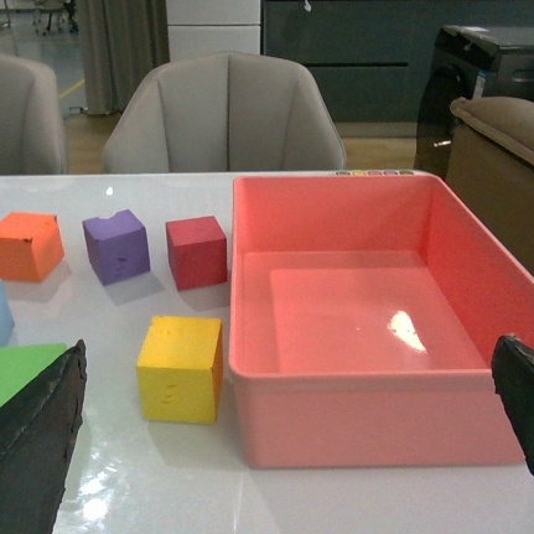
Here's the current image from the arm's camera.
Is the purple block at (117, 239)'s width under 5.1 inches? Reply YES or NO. YES
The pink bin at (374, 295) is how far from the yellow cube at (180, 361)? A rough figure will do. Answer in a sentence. My estimate is 10 inches.
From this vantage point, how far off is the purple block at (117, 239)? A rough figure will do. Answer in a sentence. The depth is 22 inches.
